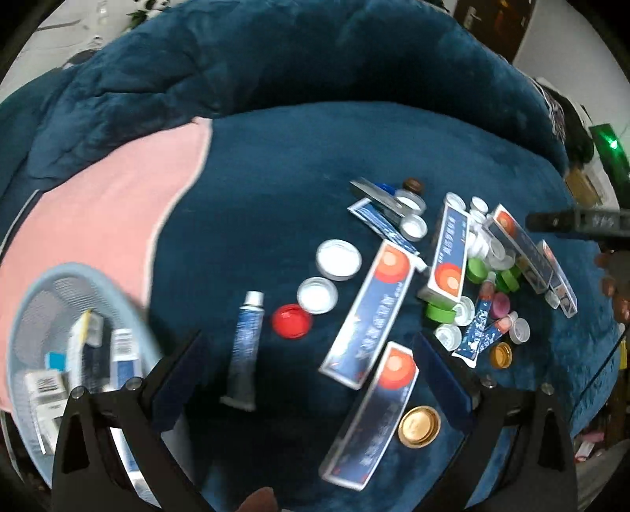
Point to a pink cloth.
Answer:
(102,221)

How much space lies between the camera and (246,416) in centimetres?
15.0

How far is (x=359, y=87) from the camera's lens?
0.36 meters

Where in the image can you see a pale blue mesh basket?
(47,292)

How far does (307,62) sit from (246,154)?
0.20 m

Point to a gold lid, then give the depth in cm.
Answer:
(418, 426), 14.9 cm

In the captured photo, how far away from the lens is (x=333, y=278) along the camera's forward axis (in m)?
0.21

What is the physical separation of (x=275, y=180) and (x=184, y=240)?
122mm

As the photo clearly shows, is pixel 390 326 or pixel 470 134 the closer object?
pixel 390 326

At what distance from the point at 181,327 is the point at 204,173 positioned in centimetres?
19.4

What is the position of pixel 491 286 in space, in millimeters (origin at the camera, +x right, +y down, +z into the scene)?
(181, 25, 198)

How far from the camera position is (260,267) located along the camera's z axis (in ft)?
0.69

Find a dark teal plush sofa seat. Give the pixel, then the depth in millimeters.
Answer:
[276,166], 282 millimeters

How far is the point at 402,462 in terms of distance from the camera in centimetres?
13.6

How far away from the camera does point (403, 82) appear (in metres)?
0.35

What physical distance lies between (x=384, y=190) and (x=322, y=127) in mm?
157

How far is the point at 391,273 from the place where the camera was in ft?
0.63

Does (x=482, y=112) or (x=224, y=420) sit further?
(x=482, y=112)

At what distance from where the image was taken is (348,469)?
123mm

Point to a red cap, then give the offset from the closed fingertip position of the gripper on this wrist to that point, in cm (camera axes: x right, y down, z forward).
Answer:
[291, 321], offset (-1.7, 1.1, 5.5)

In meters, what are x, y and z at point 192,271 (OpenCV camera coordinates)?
(-0.112, 0.008, 0.203)

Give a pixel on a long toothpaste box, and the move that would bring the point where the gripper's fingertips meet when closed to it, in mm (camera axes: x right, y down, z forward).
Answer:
(374,410), offset (44, 72, 17)

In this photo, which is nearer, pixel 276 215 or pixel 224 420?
pixel 224 420
